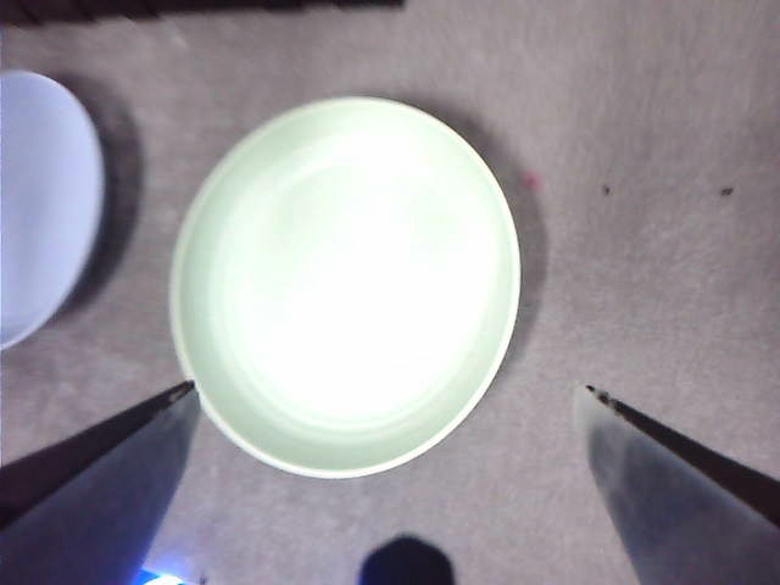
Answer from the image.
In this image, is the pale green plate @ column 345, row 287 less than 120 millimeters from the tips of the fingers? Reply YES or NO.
NO
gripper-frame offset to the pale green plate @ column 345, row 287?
left by 31 millimeters, down by 39 millimeters, forward by 179 millimeters
